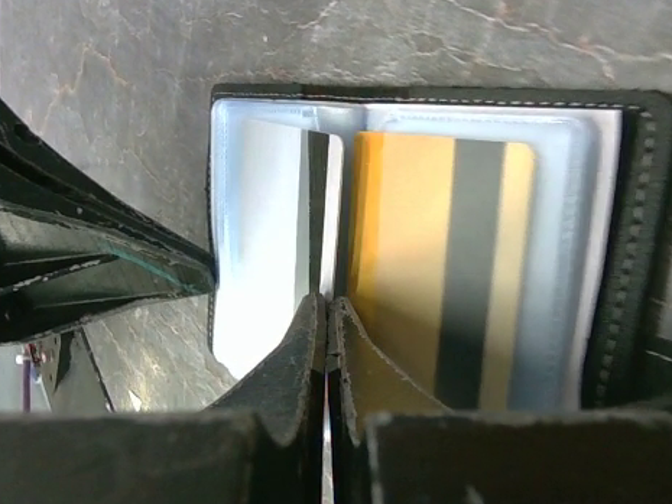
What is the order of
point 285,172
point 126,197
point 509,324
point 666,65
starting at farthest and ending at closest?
point 126,197, point 285,172, point 509,324, point 666,65

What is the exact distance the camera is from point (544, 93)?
0.358 feet

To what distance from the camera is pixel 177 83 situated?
0.787 feet

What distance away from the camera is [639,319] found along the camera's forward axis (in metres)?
0.099

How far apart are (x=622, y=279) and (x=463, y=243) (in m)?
0.032

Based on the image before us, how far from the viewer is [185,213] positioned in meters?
0.242

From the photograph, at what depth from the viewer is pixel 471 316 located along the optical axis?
12.1cm

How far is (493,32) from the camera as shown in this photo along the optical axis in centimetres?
11.8

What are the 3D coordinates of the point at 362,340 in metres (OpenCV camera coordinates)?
(0.005, 0.017, 0.111)

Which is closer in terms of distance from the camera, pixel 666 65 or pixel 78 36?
pixel 666 65

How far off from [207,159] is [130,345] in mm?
143

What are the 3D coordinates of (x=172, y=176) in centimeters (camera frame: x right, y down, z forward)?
(-7.2, -3.3, 25.0)

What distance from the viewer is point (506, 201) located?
0.113m

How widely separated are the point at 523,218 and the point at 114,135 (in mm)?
257

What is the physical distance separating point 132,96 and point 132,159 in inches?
1.25

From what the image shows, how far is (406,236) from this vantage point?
0.134 meters

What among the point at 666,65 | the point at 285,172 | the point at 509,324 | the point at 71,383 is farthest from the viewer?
the point at 71,383

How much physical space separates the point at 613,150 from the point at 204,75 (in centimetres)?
16.5

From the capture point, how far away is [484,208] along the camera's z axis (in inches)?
4.61

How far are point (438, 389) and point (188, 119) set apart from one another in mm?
160

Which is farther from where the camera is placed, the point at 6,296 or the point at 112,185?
the point at 112,185

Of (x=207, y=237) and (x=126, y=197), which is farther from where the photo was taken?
(x=126, y=197)

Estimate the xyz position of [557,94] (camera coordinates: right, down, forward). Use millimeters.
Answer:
(42, -30, 107)
